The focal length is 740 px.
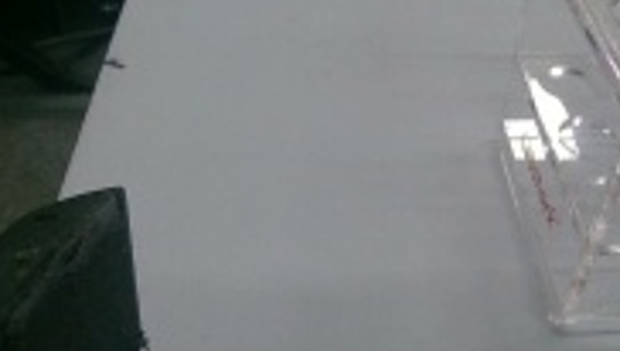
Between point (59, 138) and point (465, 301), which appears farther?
point (59, 138)

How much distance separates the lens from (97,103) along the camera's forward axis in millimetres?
259

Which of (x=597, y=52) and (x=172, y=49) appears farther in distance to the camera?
(x=172, y=49)

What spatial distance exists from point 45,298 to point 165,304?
0.123m

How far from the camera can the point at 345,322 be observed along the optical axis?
0.620 feet

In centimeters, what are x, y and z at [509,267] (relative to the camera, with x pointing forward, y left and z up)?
(20.1, -5.6, -2.6)

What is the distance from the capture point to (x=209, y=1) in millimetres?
308

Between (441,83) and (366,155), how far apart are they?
0.162 ft

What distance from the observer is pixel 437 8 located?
0.306m

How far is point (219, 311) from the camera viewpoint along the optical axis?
0.192 metres

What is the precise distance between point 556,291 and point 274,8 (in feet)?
0.563

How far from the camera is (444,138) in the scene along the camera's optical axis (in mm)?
244

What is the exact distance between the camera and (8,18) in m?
1.362

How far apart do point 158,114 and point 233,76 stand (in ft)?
0.104

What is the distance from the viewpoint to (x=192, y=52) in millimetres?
282

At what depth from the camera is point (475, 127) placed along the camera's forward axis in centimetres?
24.8

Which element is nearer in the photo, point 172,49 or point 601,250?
point 601,250

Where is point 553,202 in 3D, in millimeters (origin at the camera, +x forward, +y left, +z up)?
(212, -72, -8)

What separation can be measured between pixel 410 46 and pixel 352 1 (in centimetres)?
3.9

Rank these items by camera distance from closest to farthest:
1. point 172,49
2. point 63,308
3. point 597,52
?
1. point 63,308
2. point 597,52
3. point 172,49

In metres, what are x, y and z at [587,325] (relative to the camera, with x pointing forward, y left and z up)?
(0.186, -0.073, -0.039)

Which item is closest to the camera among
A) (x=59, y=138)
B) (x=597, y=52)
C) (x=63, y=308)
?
(x=63, y=308)
